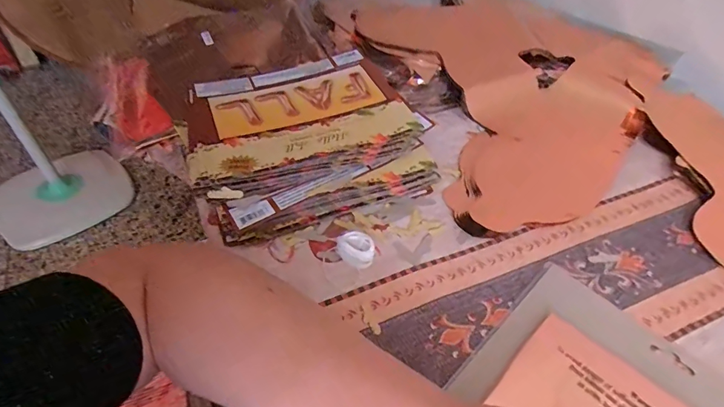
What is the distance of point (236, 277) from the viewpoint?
280 mm

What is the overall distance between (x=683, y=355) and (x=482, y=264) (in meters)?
0.149

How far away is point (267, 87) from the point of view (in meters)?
0.432

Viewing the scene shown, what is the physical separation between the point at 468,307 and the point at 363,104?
221mm

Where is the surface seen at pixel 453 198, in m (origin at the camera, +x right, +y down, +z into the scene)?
(0.086, -0.004, 0.387)

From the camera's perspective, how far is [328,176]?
1.201 ft

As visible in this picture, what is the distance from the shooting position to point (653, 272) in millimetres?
339

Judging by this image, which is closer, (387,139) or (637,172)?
(387,139)

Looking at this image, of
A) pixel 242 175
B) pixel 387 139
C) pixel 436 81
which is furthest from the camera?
pixel 436 81

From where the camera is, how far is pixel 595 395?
26.8cm

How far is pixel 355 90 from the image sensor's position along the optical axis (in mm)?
431

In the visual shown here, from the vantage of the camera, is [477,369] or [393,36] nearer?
[477,369]

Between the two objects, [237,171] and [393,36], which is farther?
[393,36]

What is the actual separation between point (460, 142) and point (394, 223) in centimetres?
14.8

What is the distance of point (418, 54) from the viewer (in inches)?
19.70

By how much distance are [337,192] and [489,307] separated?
0.157m

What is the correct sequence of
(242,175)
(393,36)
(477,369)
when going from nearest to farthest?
(477,369) < (242,175) < (393,36)

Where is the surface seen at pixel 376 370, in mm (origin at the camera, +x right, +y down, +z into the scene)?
(9, 106, 262)

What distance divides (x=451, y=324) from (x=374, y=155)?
0.162 metres

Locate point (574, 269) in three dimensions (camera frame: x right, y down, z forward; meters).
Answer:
(0.175, 0.055, 0.340)

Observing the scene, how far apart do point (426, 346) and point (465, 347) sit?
0.028 meters

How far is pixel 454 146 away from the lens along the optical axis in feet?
1.484

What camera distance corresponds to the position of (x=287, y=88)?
43.3cm
